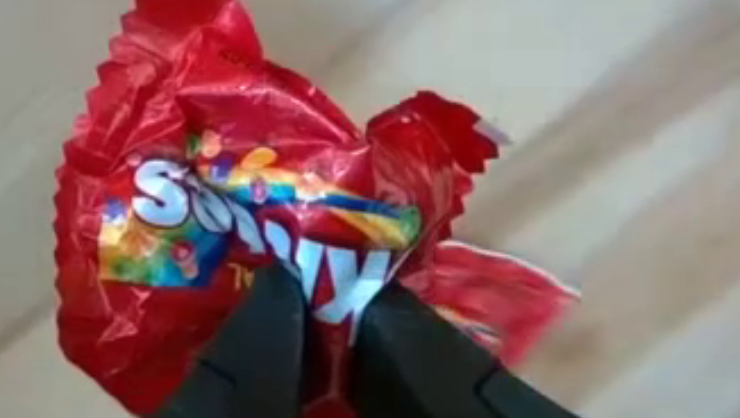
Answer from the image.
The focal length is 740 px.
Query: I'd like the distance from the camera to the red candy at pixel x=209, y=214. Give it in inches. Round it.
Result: 4 inches, roughly.
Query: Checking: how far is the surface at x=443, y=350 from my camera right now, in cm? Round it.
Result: Approximately 8 centimeters.
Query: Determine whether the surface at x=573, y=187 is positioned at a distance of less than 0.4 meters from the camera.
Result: yes
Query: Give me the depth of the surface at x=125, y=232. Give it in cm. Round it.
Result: It's 11 centimeters away.
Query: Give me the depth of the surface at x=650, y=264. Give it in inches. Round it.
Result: I'd say 9 inches.
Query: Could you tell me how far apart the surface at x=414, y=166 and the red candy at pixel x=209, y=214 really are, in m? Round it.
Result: My estimate is 0.03 meters.
